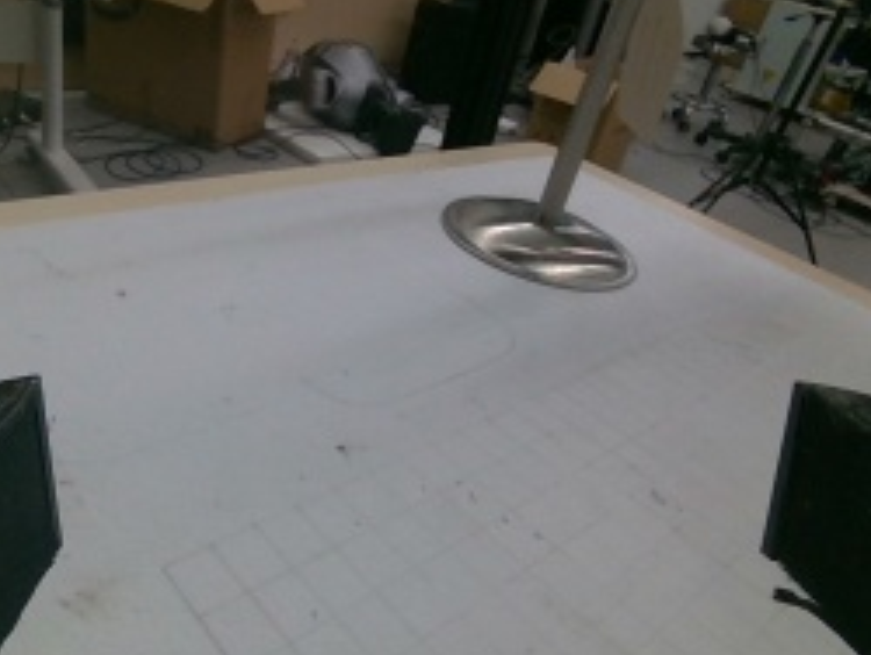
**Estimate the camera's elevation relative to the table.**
about 213 millimeters

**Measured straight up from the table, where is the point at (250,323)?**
about 0 millimeters

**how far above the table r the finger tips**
about 145 millimeters

